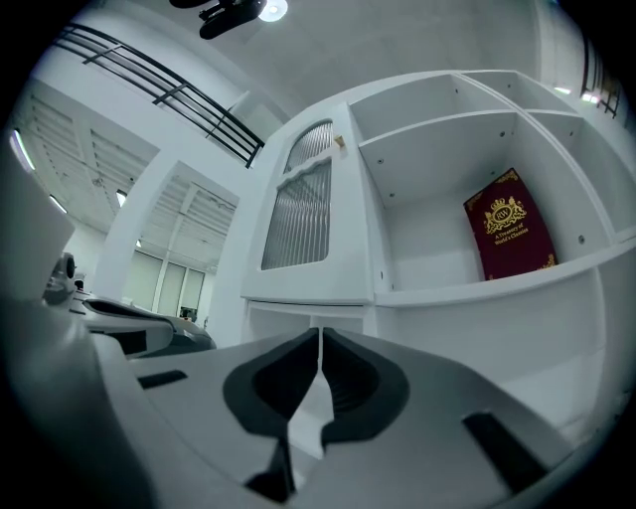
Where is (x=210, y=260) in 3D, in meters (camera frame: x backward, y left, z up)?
(-4.298, 3.665, -0.237)

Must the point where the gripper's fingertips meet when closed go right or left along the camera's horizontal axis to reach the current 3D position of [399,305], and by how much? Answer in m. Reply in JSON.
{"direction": "right", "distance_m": 0.105}

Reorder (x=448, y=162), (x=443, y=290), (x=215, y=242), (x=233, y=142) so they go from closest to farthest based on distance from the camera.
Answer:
1. (x=443, y=290)
2. (x=448, y=162)
3. (x=233, y=142)
4. (x=215, y=242)

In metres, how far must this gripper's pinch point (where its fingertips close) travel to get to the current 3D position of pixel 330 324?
0.358

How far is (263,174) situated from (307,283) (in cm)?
152.1

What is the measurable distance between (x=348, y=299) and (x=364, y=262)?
51 mm

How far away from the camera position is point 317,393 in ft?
1.138

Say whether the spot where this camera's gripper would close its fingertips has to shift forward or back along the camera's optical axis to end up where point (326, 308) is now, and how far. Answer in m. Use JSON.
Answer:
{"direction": "forward", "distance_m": 0.104}

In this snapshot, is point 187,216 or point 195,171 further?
point 187,216

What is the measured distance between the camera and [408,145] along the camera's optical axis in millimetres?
263

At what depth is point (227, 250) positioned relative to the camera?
4.054 ft

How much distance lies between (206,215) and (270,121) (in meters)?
2.586

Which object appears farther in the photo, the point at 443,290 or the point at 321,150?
the point at 321,150

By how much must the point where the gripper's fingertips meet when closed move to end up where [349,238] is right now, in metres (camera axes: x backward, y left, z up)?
(-0.105, -0.047, 0.075)

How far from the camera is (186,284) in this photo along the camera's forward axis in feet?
15.738

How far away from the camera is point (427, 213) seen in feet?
1.260

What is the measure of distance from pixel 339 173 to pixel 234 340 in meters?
0.963

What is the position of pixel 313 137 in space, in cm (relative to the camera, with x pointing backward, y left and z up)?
(-42.1, 2.5, 38.2)

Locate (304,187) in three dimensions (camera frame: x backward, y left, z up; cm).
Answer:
(-33.3, 3.9, 15.5)

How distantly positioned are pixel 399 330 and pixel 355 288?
0.272 metres

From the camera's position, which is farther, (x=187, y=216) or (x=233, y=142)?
(x=187, y=216)

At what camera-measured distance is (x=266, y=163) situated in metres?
1.461

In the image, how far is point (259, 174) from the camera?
4.746 feet

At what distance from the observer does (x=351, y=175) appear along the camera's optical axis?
253 millimetres

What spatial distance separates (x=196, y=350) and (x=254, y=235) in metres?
0.585

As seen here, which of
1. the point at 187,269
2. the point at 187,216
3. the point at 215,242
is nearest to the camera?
the point at 187,216

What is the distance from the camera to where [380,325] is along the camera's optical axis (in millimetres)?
183
